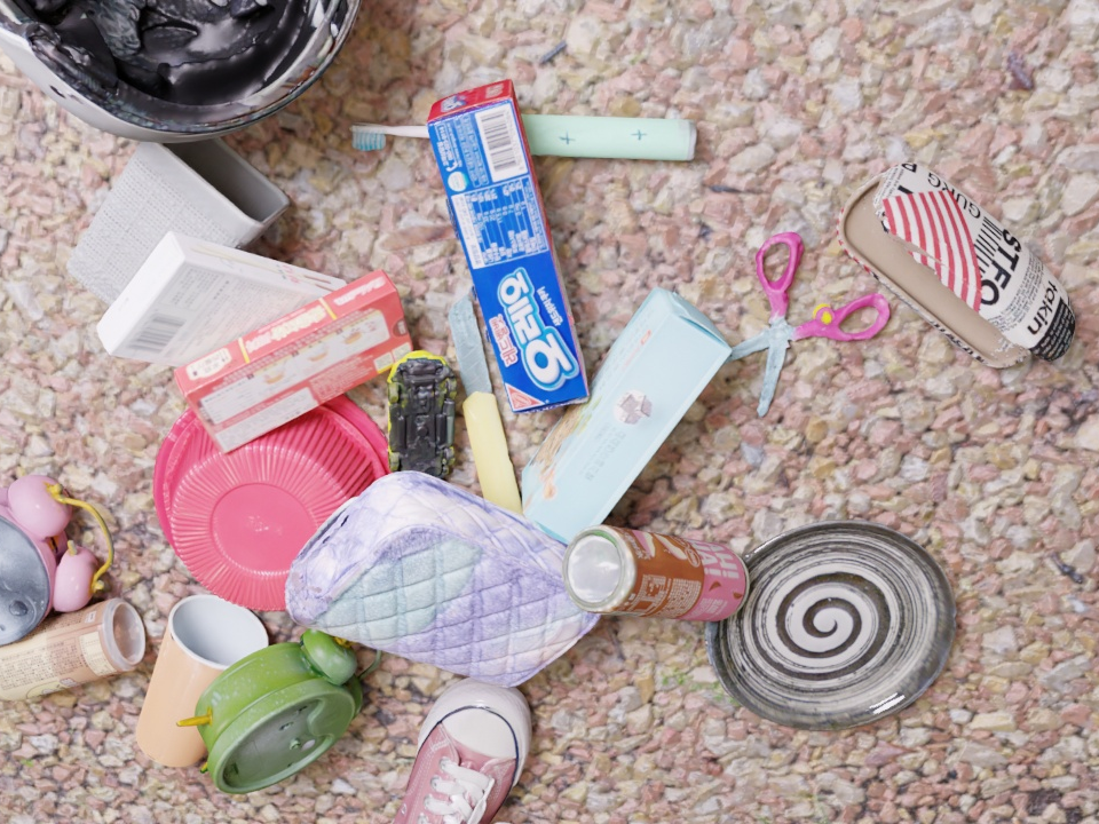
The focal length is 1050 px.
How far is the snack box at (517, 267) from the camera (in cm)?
67.6
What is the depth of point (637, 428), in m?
0.689
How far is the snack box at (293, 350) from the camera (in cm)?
70.0
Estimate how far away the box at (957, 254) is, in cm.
68.0
